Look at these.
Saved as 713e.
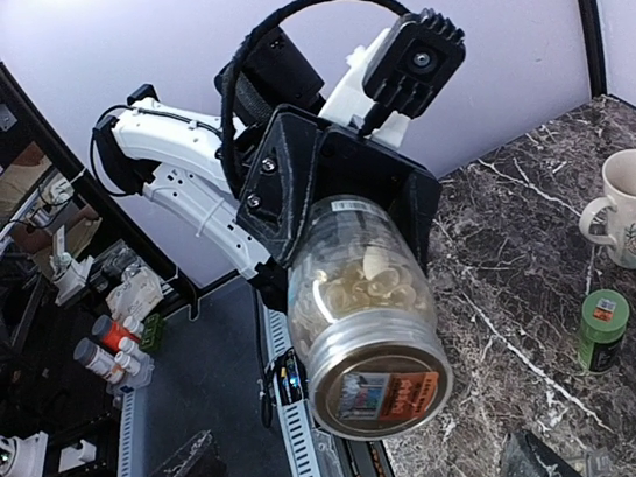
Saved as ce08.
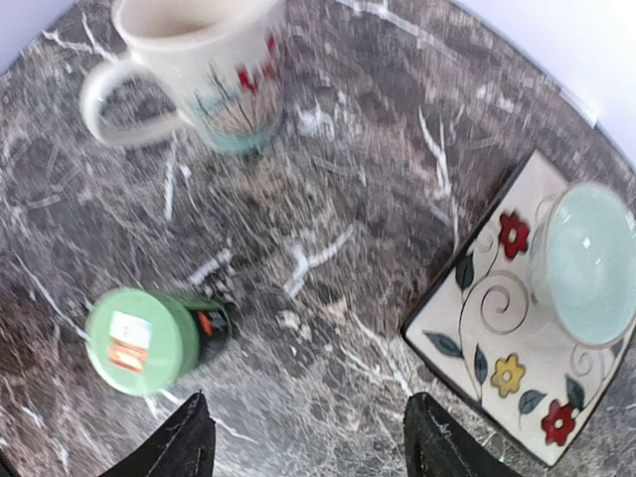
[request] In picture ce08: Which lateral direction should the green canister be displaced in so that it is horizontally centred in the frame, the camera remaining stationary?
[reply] right
